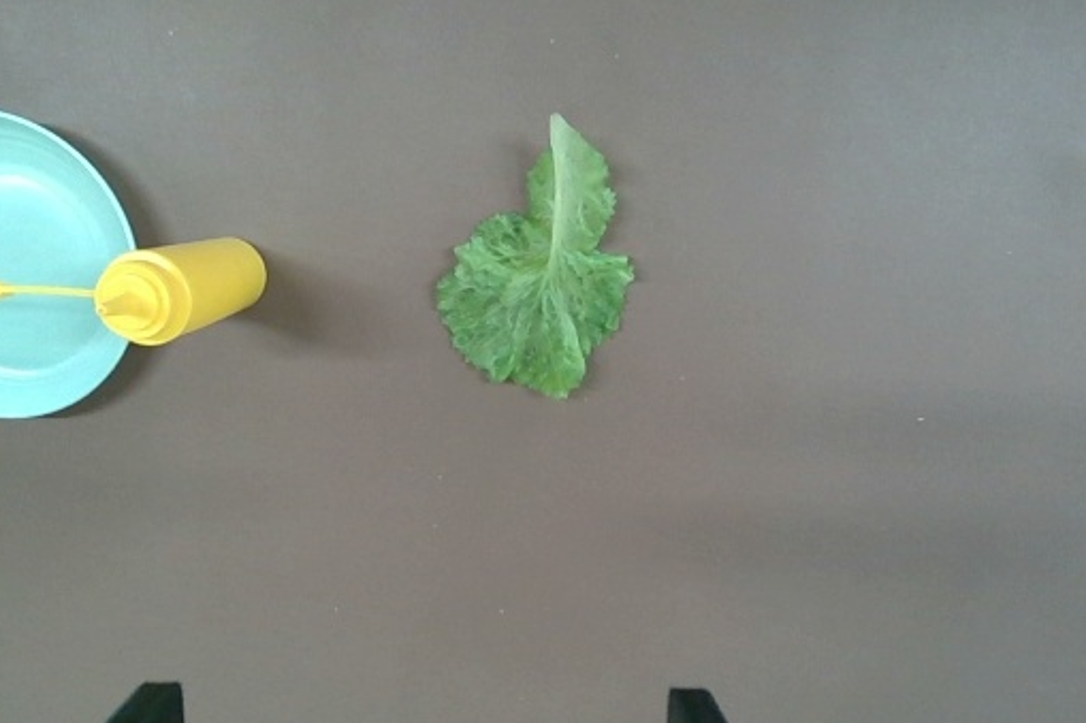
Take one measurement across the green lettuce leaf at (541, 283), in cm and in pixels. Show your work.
Physical size ≈ 14.0 cm
Endpoints: (480, 368), (609, 190)
Size in the image = √((609 − 480)² + (368 − 190)²) = 220 px
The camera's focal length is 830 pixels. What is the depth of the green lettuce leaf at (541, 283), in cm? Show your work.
Distance from the camera = focal length × physical size / size in the image = 830 × 14.0 / 220 = 52.8 cm
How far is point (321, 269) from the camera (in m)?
0.545
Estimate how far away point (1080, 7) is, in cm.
48.5
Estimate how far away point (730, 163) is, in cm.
51.6
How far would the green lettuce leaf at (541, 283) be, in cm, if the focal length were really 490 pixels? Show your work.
Distance from the camera = focal length × physical size / size in the image = 490 × 14.0 / 220 = 31.2 cm
